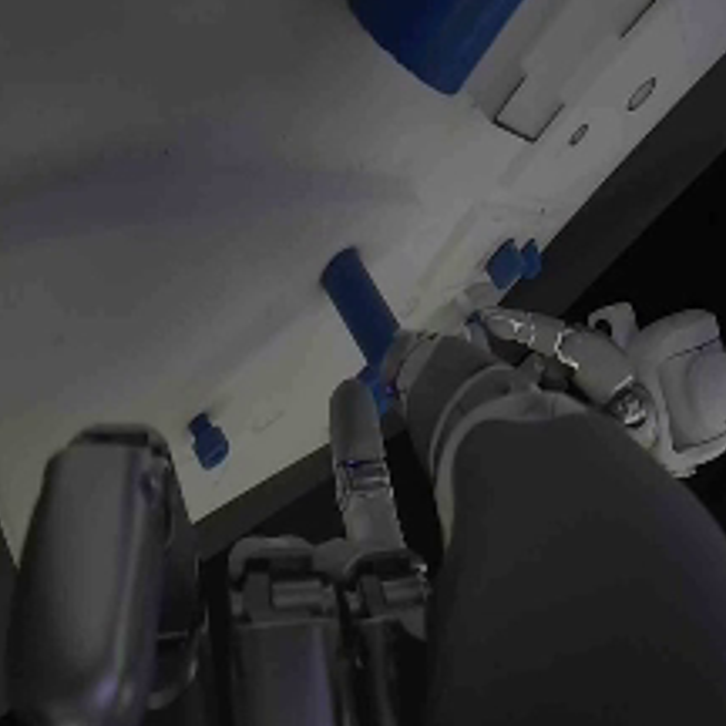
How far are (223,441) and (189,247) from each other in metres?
0.073

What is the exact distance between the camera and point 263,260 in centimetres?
14.6

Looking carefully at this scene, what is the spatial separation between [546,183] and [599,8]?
13.2 centimetres

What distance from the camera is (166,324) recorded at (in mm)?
134

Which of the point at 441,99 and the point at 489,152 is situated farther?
the point at 489,152

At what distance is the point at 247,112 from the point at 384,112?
0.157 feet

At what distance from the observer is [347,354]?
253 millimetres

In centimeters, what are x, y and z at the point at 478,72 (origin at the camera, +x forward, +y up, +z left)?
(13.0, 7.4, -3.2)

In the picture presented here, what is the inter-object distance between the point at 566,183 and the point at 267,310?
0.205m

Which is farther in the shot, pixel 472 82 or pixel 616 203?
pixel 616 203

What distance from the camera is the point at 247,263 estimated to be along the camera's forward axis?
142 mm

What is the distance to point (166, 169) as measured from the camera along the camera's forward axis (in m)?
0.102

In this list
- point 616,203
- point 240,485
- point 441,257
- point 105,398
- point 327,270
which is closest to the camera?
point 105,398

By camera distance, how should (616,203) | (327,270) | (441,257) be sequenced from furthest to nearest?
(616,203), (441,257), (327,270)

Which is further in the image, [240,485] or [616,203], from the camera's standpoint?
[616,203]

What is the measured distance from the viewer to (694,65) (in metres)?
0.229

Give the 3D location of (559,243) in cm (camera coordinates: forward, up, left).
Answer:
(36.9, 8.9, -16.5)

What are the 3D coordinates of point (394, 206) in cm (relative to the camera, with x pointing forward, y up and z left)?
(17.3, 4.8, -1.1)

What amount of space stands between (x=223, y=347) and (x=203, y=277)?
33 millimetres

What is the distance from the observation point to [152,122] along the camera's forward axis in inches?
3.62

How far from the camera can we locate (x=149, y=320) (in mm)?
128

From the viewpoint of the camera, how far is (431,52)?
0.091 meters

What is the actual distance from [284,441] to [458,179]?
0.176 meters
